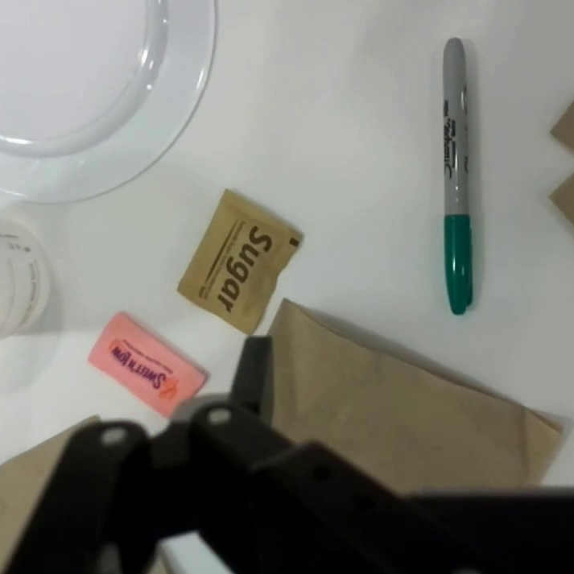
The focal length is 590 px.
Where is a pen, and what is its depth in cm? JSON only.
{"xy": [456, 109], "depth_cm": 29.3}
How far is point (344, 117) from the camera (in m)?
0.307
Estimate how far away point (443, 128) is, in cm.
29.7
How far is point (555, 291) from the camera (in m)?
0.305
